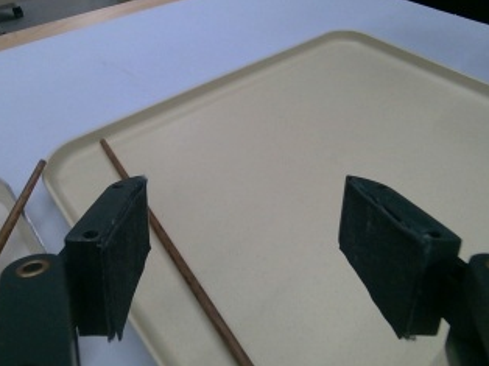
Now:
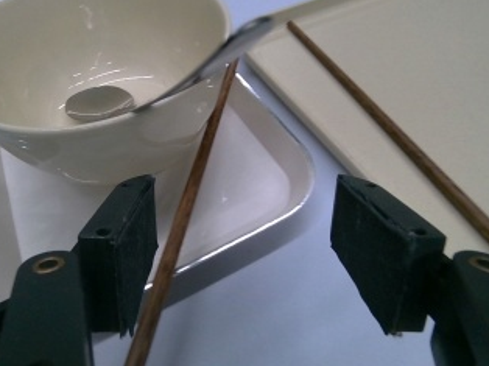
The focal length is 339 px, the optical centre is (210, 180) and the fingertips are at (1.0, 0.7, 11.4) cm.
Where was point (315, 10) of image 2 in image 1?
[129, 124]
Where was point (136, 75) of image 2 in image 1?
out of view
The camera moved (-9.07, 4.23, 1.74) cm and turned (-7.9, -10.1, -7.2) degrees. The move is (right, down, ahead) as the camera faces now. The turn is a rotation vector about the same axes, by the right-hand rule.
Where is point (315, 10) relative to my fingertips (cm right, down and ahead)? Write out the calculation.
Same point in image 1: (129, 124)
Lens distortion: small
With the camera's turn undone = (129, 124) rotated by (7.9, 10.1, 7.2) degrees = (199, 70)
Disparity in x = 199 − 315 = -116 px
Pixels from centre = 199 − 210 = -11 px
Depth = (focal length × move right − pixels from centre × move ahead) / disparity = (339 × (-9.07) − (-11) × 1.74) / (-116) = (-3074.73 − (-19.14)) / (-116) = -3055.59 / (-116) = 26.3 cm
Right of the camera ≈ 8.2 cm
Down from the camera ≈ -13.4 cm
Offset = (right, down, depth) − fingertips = (8.2, -13.4, 26.3) − (1.0, 0.7, 11.4) = (7.2, -14.1, 14.9) cm
Would closing now pinch that exact spot? no
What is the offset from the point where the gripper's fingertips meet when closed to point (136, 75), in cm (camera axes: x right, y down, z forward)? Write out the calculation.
Same point in image 1: out of view, so can't triangulate
Estimated depth ≈ 20.6 cm
Right of the camera = (x − centre x) × depth / focal length = (136 − 210) × 20.6 / 339 = -4.5 cm
Down from the camera = (y − centre y) × depth / focal length = (75 − 180) × 20.6 / 339 = -6.4 cm
Offset = (right, down, depth) − fingertips = (-4.5, -6.4, 20.6) − (1.0, 0.7, 11.4) = (-5.5, -7.1, 9.2) cm
Would closing now pinch that exact spot? no
